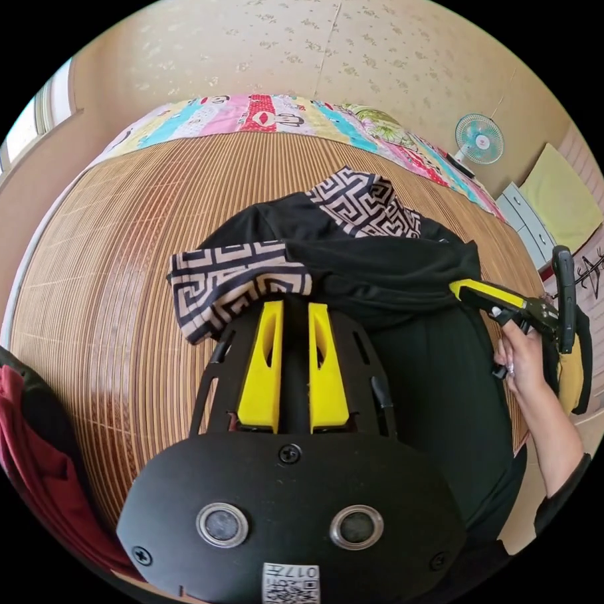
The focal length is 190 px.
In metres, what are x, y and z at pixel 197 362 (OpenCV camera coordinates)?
(-0.098, 0.056, 0.155)

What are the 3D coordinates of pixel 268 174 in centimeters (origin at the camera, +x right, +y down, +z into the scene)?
(-5.9, -23.1, 29.2)

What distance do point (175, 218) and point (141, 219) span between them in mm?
65

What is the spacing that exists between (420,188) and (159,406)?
72.0cm

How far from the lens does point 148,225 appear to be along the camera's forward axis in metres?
0.20

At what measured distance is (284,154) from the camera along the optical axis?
0.33 meters

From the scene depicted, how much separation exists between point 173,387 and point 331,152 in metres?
0.55

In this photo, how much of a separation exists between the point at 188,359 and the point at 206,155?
0.40 metres

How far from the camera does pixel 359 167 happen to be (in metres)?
0.38

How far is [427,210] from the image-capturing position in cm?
37.6

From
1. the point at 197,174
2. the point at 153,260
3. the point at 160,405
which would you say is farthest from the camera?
the point at 197,174

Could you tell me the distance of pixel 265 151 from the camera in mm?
332

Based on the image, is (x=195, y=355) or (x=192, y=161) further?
(x=192, y=161)

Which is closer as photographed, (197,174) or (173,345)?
(173,345)

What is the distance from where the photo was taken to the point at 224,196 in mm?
249

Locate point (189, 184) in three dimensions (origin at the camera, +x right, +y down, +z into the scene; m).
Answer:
(-0.192, -0.203, 0.250)

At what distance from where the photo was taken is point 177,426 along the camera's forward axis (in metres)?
0.12

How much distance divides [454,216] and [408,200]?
0.718 feet

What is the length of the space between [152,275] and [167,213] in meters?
0.11

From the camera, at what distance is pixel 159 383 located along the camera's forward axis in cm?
13.7

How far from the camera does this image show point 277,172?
298 millimetres

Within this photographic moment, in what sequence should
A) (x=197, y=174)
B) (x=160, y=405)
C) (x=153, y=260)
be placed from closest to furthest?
(x=160, y=405), (x=153, y=260), (x=197, y=174)

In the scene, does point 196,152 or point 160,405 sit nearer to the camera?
point 160,405
